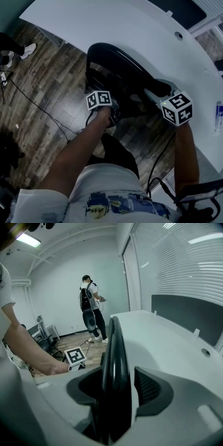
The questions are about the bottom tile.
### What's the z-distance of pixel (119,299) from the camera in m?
1.97

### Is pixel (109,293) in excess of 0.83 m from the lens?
yes

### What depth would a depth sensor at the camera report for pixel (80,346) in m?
1.84

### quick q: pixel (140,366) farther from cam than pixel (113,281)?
no

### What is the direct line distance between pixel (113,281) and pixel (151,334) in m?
2.11

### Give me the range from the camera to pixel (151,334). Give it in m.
0.39

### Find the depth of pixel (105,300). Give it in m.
1.99

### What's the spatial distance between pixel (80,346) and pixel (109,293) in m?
1.81

